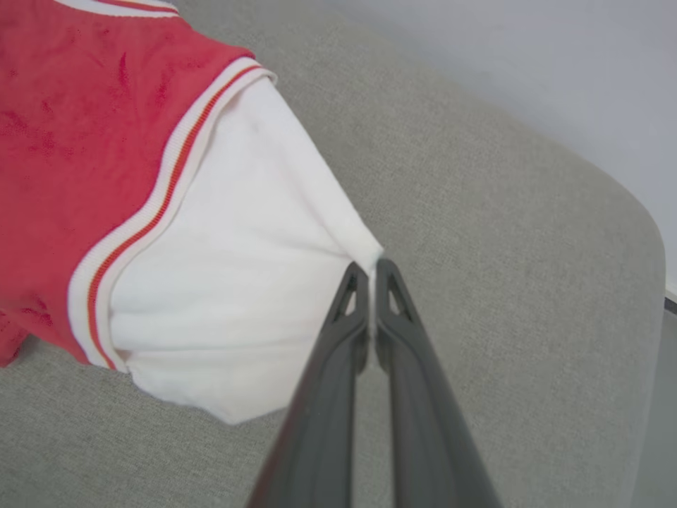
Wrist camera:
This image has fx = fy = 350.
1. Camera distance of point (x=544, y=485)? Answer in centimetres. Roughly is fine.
24 cm
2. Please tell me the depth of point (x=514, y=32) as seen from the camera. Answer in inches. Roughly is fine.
15 in
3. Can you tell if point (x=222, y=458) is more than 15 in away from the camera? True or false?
false
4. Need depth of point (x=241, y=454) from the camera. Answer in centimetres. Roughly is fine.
22 cm
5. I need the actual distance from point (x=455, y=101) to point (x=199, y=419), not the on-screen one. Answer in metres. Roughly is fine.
0.33 m
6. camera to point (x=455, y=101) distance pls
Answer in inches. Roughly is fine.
13 in
